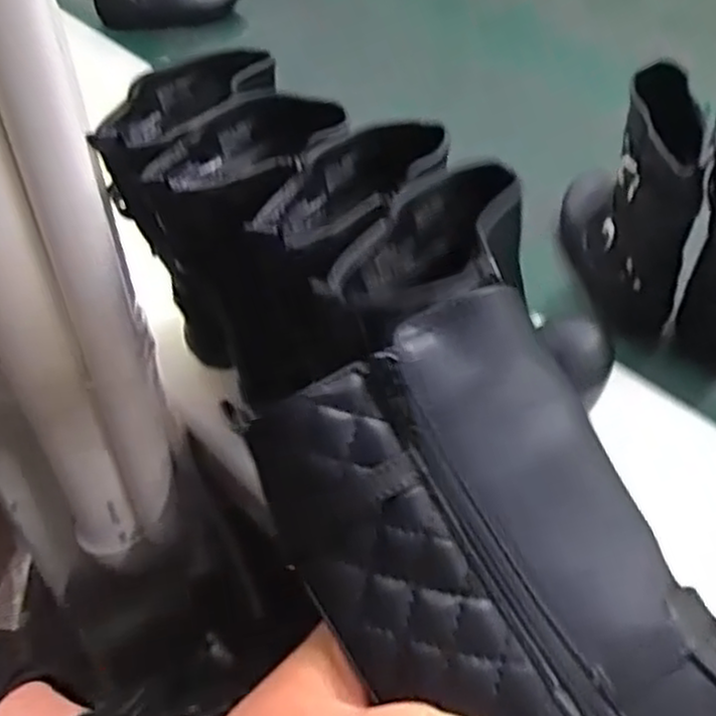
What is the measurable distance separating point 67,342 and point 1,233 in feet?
0.248

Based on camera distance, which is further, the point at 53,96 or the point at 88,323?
the point at 88,323

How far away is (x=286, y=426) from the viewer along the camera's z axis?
0.885 feet

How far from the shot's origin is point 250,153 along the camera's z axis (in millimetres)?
430

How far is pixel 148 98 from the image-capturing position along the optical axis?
451 mm

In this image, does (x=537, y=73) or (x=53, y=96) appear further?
(x=537, y=73)

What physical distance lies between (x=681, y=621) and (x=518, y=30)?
1.120 m

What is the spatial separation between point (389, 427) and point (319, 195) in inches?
6.80

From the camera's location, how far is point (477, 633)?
243 mm

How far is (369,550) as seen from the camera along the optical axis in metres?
0.258

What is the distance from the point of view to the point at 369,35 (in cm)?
123.9

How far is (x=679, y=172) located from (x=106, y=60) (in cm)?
72.7

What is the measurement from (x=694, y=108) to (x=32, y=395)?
18.23 inches

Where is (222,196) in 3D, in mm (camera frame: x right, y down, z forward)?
(-66, -79, 384)

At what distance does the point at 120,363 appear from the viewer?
0.481 meters

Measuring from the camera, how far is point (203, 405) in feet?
1.806

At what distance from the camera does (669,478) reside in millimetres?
514

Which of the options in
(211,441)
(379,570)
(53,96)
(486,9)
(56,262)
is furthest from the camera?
(486,9)

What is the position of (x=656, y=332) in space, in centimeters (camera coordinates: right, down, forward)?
(24.1, -2.1, 62.0)

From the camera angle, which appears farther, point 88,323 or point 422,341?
point 88,323

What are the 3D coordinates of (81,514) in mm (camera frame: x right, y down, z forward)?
(-195, 108, 587)

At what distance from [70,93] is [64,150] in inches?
1.22

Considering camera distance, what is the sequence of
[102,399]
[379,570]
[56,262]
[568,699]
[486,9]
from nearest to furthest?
[568,699] → [379,570] → [56,262] → [102,399] → [486,9]
